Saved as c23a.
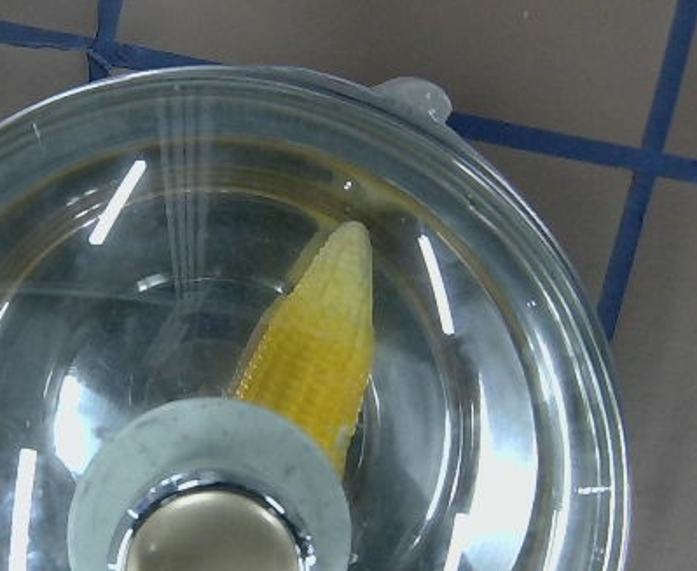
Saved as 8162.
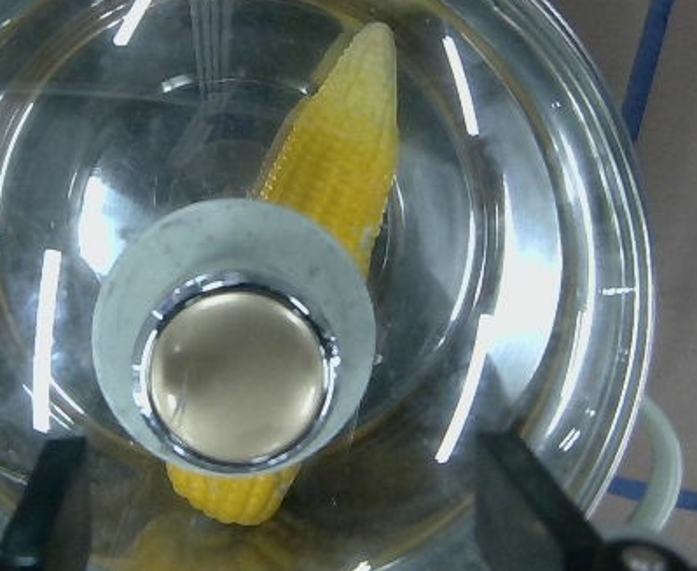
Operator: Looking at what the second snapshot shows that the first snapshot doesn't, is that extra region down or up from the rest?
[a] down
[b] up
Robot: a
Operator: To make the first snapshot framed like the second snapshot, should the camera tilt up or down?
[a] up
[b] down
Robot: b
